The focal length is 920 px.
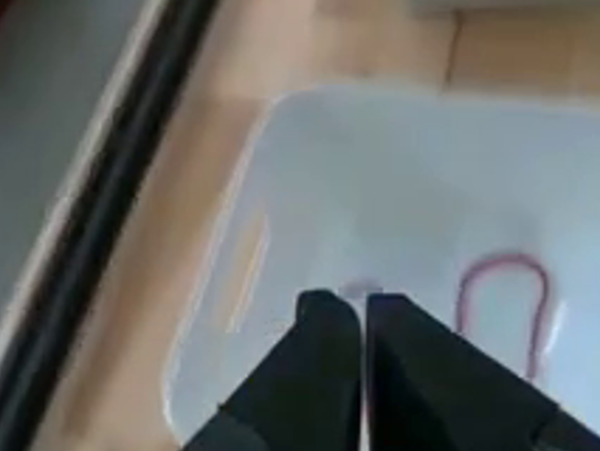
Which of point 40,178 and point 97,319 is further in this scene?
point 40,178

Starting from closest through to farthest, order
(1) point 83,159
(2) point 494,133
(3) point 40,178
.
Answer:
(2) point 494,133
(1) point 83,159
(3) point 40,178

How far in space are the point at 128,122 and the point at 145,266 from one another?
0.237 ft

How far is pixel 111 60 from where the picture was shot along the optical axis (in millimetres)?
1680

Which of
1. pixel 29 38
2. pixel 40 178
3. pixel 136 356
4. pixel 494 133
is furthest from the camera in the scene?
pixel 29 38

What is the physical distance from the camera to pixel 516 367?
34.6 centimetres

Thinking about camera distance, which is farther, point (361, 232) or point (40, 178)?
point (40, 178)

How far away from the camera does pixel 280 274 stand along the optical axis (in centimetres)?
35.5

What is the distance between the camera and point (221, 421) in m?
0.074

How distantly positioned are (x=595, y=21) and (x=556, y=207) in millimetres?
111

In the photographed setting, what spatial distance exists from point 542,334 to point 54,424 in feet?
0.672

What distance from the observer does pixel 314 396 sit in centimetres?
7.8

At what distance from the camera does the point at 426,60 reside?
428 millimetres

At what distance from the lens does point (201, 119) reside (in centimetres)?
44.8

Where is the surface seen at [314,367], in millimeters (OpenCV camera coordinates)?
(1, 13, 85)

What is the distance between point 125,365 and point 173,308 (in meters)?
0.031

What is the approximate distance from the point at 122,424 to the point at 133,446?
0.011 meters

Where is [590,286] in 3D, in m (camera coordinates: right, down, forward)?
(0.110, 0.023, 0.353)

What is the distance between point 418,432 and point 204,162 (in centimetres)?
36.3

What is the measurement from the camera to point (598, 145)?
31.0 centimetres

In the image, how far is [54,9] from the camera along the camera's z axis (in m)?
1.788

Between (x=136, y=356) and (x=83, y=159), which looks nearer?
(x=136, y=356)

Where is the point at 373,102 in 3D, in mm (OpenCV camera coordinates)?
(26, -44, 329)
